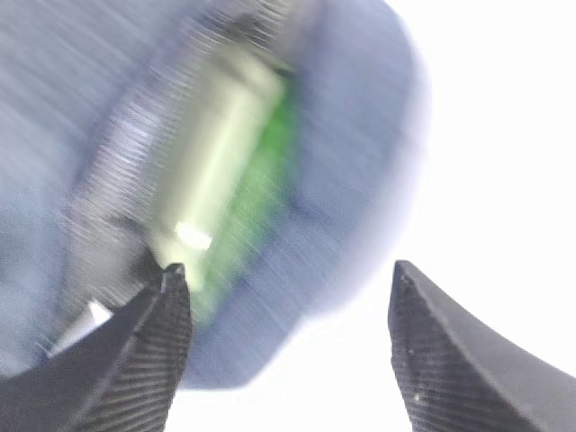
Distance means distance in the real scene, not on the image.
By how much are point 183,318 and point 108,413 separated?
43 mm

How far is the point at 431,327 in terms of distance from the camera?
0.088 m

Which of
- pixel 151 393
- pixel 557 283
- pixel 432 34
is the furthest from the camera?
pixel 432 34

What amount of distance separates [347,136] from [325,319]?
0.350ft

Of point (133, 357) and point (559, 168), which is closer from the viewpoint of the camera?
point (133, 357)

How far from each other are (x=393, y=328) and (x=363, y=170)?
106 millimetres

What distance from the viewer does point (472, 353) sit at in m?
0.076

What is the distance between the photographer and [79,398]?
63 mm

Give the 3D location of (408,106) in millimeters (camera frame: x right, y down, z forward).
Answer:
(56, -44, 209)

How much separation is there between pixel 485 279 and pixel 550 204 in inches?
1.49

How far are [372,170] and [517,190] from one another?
0.202 feet

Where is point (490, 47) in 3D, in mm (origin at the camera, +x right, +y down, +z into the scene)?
(85, -65, 189)

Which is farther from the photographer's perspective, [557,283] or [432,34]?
[432,34]

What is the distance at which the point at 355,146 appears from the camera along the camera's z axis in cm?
20.3

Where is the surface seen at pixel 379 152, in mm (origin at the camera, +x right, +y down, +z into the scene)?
(42, -22, 207)

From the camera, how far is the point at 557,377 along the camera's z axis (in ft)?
0.226

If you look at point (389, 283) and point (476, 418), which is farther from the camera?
point (389, 283)

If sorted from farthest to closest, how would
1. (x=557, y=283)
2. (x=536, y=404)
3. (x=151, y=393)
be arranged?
1. (x=557, y=283)
2. (x=151, y=393)
3. (x=536, y=404)

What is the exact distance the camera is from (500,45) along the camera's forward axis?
0.610 ft

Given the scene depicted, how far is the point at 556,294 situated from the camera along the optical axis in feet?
0.519

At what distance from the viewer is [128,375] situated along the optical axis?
77 mm

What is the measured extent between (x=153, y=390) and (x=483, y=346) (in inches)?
2.55

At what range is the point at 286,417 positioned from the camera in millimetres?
269
